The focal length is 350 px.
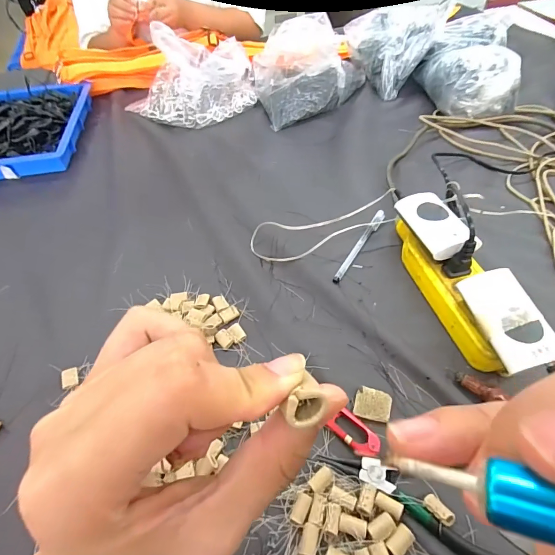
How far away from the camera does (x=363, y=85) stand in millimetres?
714

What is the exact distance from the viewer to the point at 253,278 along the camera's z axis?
432mm

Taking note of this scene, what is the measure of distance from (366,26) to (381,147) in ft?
0.994

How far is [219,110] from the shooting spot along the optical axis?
683 millimetres

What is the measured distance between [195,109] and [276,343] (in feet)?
1.661

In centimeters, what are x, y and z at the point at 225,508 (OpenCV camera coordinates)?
(-1.5, 6.7, 10.2)

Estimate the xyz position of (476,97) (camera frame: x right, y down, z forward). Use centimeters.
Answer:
(33.1, -29.9, 58.2)

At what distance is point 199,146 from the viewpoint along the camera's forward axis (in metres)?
0.619

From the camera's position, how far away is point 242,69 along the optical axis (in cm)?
67.6

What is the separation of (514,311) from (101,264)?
1.529 ft

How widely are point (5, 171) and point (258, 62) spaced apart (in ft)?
1.672

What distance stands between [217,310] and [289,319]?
0.269 ft

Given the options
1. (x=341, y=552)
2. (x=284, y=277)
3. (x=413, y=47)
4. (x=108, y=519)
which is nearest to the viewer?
(x=108, y=519)

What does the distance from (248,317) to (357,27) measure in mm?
659

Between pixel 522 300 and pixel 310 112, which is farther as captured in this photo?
pixel 310 112

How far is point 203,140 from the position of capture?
0.638 meters

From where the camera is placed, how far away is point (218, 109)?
68.4 centimetres

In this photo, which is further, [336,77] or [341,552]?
[336,77]

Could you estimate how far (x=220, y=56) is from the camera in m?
0.628

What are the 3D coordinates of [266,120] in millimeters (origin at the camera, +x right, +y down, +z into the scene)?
(-20, -299, 668)

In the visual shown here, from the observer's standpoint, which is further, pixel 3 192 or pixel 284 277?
pixel 3 192

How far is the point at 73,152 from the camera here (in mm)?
634

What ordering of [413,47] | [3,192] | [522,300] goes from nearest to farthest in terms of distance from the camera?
[522,300], [3,192], [413,47]
